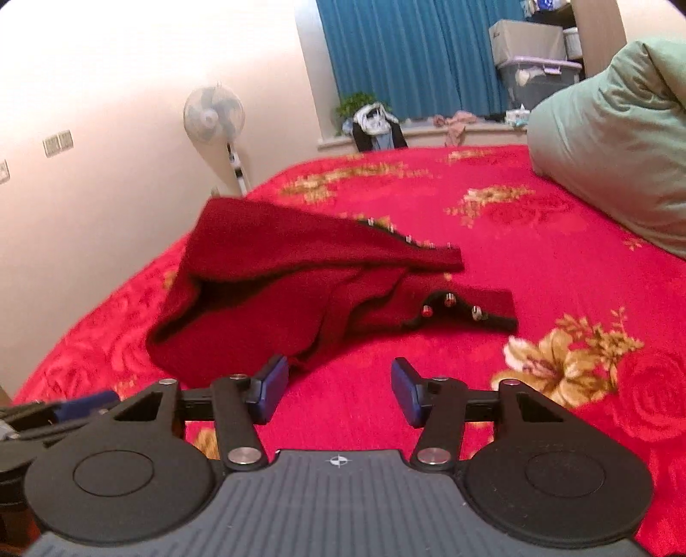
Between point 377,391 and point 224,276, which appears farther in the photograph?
point 224,276

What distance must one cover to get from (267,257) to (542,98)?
6.861 ft

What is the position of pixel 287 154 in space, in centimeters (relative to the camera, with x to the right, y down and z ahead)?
(-37.2, -93.1, 210.8)

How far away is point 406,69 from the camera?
2108 millimetres

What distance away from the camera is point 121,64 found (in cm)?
120.3

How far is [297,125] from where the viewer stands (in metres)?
1.990

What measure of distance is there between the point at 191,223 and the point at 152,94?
0.938 meters

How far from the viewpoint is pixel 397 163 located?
1209 mm

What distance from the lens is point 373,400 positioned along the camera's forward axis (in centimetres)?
29.8

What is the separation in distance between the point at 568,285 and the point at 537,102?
1.896 meters

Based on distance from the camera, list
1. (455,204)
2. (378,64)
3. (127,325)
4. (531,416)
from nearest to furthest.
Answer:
(531,416), (127,325), (455,204), (378,64)

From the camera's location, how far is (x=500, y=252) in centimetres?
49.8

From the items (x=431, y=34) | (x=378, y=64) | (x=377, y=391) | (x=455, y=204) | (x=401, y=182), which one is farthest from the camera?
(x=378, y=64)

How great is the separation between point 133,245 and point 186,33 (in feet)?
5.368

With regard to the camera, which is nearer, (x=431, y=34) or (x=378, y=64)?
(x=431, y=34)

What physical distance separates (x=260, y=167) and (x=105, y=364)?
2.019 m

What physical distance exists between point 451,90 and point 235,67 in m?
1.637

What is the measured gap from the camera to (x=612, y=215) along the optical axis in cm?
53.6

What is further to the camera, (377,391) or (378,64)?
(378,64)

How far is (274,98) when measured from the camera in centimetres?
189.5

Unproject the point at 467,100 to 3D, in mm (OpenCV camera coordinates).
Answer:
(1010, -1479, 2096)

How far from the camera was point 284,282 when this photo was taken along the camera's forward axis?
0.430 meters

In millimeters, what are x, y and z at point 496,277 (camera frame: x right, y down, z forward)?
(229, -14, 434)
